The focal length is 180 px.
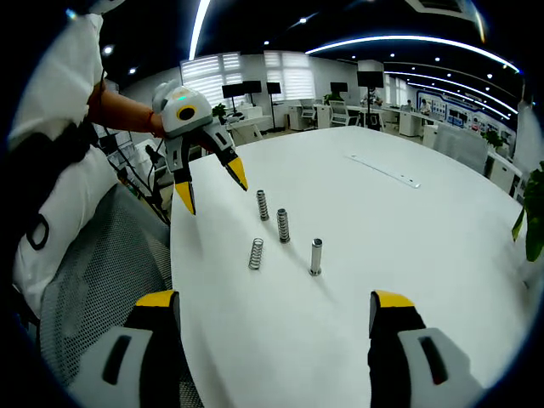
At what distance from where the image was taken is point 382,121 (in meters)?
3.34

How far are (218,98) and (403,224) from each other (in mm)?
4852

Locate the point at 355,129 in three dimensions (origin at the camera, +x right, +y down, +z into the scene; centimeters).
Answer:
(52.0, -52.6, 99.7)

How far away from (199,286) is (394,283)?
0.28 meters

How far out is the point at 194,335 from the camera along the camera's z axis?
6.44 inches

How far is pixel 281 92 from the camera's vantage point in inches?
170.50

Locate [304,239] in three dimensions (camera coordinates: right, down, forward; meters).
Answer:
(0.047, 0.047, 0.285)

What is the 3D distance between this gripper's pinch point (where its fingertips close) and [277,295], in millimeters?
94

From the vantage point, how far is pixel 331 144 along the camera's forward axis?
0.72 m

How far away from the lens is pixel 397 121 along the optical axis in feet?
15.97

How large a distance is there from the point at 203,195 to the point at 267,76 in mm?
5058

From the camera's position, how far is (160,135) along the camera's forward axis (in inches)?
10.21

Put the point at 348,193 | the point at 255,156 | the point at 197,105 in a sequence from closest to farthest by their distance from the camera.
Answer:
the point at 197,105 → the point at 348,193 → the point at 255,156

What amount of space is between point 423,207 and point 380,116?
4213mm

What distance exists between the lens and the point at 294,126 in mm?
4577

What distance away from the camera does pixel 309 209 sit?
0.35 meters

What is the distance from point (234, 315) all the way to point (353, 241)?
0.21 metres

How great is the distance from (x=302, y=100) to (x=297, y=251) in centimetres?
489.4

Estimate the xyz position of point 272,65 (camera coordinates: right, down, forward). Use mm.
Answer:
(-94, -4058, 3817)

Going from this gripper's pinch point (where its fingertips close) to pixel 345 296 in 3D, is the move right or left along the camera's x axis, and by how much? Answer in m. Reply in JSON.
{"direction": "right", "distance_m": 0.082}

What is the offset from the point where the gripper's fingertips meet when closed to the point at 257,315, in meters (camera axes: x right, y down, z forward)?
(-0.025, 0.064, 0.061)

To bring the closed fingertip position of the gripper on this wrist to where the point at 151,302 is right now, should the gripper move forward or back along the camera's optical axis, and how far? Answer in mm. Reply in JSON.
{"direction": "back", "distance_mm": 51}

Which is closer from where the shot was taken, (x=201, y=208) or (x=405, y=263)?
(x=405, y=263)

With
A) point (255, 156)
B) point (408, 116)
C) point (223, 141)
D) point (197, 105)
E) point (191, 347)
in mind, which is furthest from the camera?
point (408, 116)

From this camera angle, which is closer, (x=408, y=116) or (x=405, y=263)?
(x=405, y=263)

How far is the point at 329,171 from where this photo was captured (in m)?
0.49

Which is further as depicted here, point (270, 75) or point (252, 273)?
point (270, 75)
